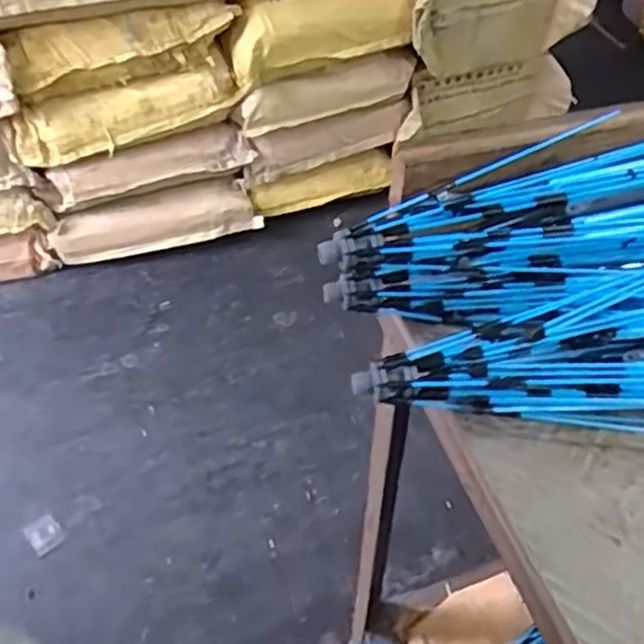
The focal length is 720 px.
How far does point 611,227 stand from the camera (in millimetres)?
457

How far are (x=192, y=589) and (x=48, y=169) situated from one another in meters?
0.79

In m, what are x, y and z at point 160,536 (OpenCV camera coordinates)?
(-0.245, 0.327, 1.169)

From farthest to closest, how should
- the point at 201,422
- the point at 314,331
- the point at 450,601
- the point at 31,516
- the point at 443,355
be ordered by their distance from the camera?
the point at 314,331 > the point at 201,422 > the point at 31,516 > the point at 450,601 > the point at 443,355

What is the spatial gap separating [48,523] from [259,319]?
52.1 cm

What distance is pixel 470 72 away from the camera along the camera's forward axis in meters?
1.53

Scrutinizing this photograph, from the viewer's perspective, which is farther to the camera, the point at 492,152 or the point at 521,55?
the point at 521,55

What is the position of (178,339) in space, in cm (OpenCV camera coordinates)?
(-27.6, 3.1, 144.7)

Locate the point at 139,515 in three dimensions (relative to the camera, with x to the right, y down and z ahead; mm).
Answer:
(-281, 300, 1189)

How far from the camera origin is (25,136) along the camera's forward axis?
1329 millimetres

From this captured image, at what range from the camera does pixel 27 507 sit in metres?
1.21

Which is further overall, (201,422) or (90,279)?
(90,279)

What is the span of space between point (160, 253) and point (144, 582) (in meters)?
0.68

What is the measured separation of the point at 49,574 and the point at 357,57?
1.06 metres

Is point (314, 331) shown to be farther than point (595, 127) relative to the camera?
Yes

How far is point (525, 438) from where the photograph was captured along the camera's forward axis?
1.412 ft

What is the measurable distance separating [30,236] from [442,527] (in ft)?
3.10

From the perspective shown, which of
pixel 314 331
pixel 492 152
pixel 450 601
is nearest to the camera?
pixel 492 152

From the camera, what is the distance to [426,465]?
130.1 cm

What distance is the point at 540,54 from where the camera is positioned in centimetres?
154.0

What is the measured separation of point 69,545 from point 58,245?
59.8cm

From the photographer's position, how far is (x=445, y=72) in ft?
4.92

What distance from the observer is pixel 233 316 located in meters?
1.49
